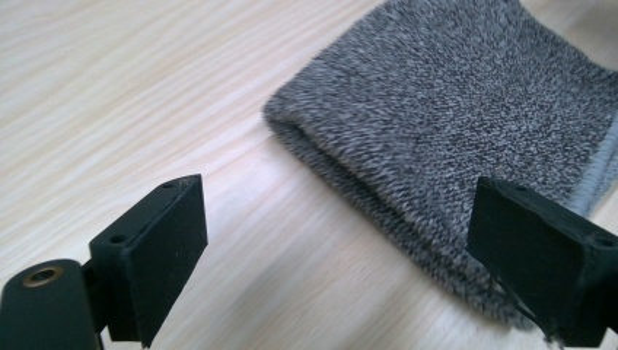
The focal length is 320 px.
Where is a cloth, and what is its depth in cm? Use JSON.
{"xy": [449, 96], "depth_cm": 14.5}
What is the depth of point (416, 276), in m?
0.123
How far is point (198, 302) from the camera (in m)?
0.119
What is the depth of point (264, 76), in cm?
17.7
